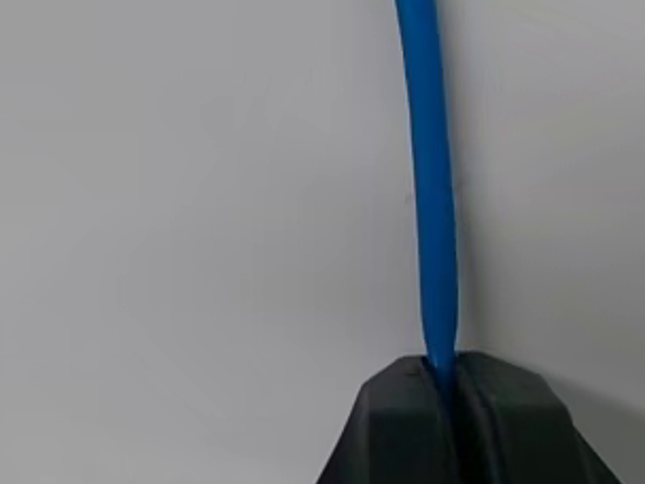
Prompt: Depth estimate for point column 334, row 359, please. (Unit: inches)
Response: ~4.3 in.

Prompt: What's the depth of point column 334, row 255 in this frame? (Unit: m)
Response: ~0.110 m.

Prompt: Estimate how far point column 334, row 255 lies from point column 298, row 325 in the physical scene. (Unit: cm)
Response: ~1.1 cm.

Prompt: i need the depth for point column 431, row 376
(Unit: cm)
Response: ~8.6 cm.

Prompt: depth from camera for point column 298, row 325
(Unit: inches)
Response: ~4.4 in.

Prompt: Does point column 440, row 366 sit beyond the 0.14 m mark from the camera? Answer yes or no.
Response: No.

